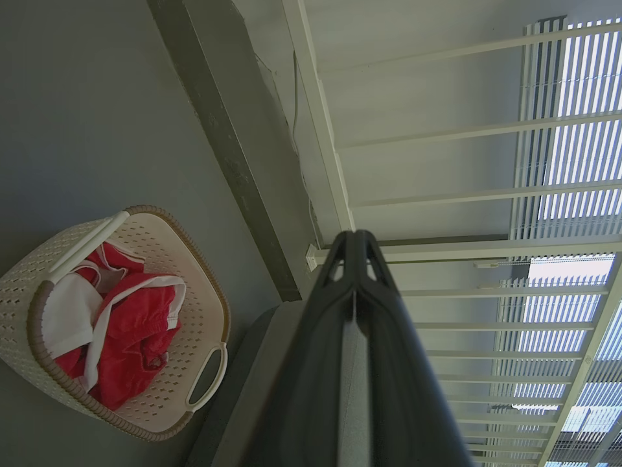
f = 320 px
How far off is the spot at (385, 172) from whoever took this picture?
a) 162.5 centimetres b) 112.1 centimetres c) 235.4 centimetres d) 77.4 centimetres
b
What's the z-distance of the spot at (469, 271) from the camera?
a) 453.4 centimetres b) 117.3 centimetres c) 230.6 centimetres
b
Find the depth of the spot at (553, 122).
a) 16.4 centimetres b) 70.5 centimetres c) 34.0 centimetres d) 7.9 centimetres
b
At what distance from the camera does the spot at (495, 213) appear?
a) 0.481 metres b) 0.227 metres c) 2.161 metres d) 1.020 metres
d
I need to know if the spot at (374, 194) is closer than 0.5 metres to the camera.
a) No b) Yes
a
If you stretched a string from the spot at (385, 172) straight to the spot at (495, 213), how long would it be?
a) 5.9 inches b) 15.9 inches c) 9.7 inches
b
